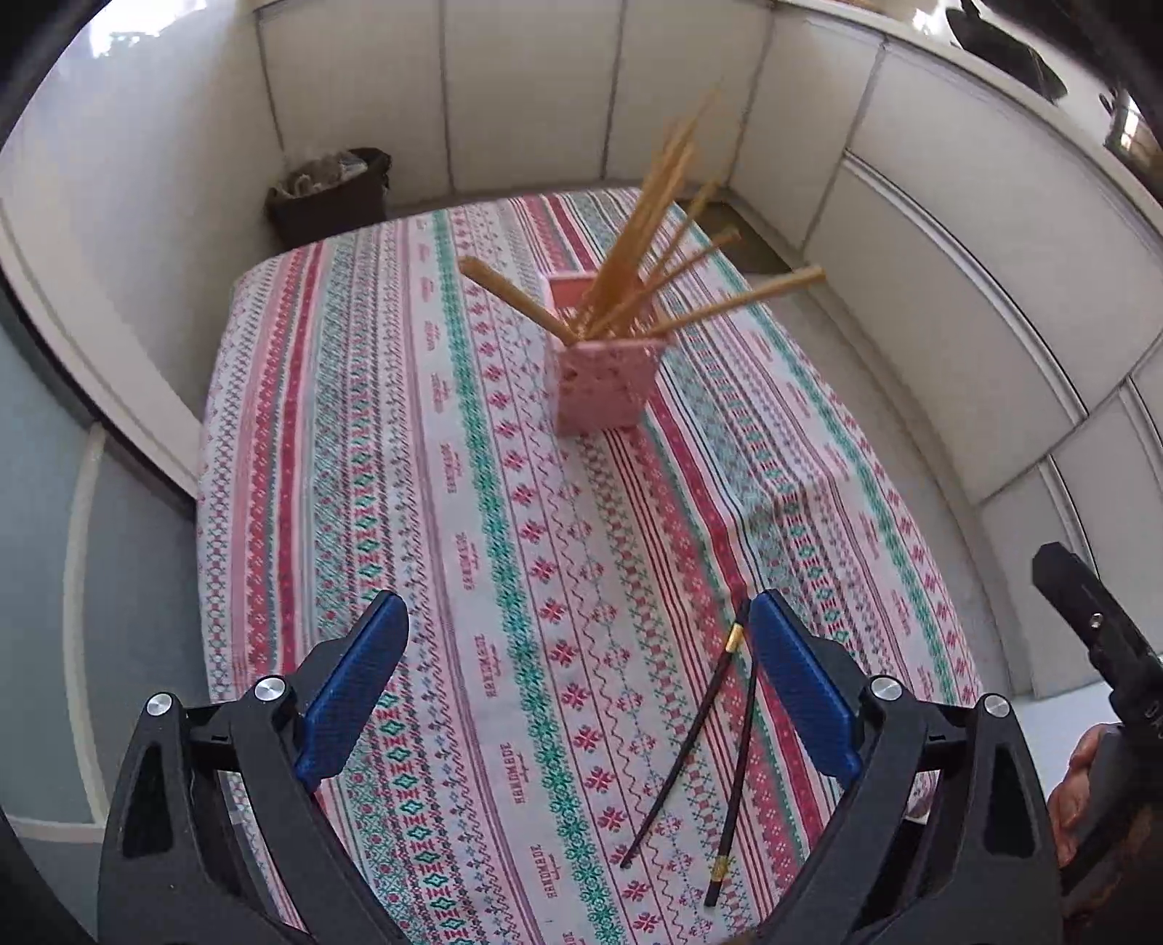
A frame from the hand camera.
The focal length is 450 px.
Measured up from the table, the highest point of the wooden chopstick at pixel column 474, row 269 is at 186 millimeters.
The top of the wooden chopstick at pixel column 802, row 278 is 183 millimeters above the table.
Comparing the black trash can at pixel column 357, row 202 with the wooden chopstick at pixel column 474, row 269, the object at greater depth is the black trash can.
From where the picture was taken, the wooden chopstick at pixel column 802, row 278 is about 179 millimeters away.
